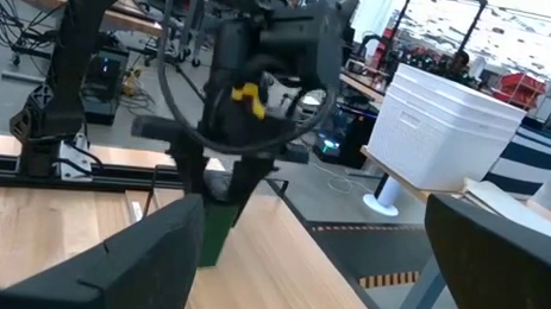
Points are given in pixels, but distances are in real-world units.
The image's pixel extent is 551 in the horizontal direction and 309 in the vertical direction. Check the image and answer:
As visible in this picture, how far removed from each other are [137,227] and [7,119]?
109.47 inches

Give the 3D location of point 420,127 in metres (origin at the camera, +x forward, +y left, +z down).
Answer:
(1.184, -0.449, -0.083)

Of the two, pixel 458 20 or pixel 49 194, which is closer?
pixel 49 194

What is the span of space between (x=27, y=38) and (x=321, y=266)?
3481 mm

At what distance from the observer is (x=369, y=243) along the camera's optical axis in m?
2.443

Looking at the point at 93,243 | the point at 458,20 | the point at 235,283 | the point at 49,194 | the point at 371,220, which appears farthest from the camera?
the point at 458,20

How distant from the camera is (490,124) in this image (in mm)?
1172

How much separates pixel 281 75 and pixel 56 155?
1.618 feet

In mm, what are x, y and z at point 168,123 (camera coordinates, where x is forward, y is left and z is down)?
(350, 97, -29)

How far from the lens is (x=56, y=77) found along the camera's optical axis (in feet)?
1.869

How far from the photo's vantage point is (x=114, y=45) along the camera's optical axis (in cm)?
250.5

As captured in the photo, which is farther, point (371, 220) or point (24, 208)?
point (371, 220)

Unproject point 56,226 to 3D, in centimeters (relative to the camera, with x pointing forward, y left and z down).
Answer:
(58.9, 33.5, 11.0)

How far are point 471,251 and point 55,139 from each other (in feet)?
2.260

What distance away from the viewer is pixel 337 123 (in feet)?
11.629

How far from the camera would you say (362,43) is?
367.1 cm

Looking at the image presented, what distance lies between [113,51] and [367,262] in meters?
2.022

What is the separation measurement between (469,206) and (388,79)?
3670 mm

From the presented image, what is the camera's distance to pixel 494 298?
0.078m

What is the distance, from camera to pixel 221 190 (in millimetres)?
398

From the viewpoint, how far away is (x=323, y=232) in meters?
2.370

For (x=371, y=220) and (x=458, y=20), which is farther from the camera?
(x=458, y=20)

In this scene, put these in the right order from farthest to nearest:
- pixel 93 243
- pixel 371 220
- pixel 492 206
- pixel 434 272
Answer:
pixel 371 220, pixel 434 272, pixel 492 206, pixel 93 243
